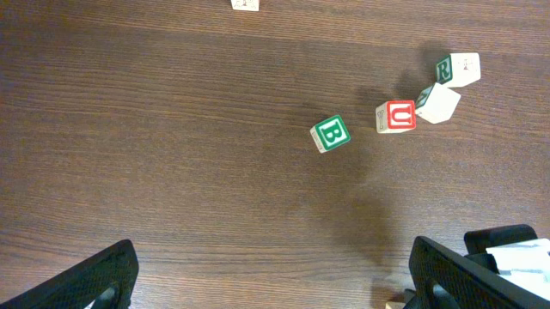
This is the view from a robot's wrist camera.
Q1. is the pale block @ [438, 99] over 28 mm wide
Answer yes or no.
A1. Yes

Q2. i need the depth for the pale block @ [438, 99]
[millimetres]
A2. 296 mm

